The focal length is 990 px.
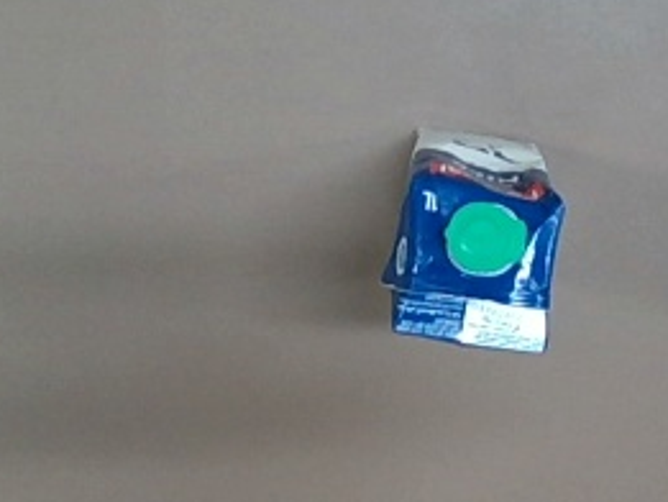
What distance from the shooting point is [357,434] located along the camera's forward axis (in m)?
0.66

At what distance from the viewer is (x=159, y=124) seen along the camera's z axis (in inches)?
25.09

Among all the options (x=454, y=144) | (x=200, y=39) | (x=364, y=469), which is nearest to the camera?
(x=454, y=144)

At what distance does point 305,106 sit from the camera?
62.8 centimetres

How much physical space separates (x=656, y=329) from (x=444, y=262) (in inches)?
10.31

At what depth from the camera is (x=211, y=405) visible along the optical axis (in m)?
0.67

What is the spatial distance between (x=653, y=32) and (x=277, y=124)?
24.0 centimetres

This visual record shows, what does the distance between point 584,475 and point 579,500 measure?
19mm

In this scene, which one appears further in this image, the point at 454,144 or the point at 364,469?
the point at 364,469

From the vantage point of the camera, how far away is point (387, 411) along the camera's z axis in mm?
660

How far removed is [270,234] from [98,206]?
0.11 metres

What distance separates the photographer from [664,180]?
0.62 meters

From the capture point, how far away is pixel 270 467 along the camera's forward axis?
0.67 meters

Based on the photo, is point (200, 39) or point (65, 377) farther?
point (65, 377)

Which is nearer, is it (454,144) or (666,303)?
(454,144)

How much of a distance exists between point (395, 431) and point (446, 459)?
0.132ft

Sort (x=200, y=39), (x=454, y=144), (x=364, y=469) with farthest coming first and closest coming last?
(x=364, y=469), (x=200, y=39), (x=454, y=144)

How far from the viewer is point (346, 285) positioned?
2.121 ft

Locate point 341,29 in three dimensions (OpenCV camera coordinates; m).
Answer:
(0.006, -0.134, 0.618)

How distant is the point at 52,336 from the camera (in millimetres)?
667

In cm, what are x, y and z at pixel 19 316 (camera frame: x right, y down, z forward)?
(-20.3, 4.4, 66.7)

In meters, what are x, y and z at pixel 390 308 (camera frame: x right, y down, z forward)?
(0.038, 0.038, 0.647)

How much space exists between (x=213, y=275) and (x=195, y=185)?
2.30 inches
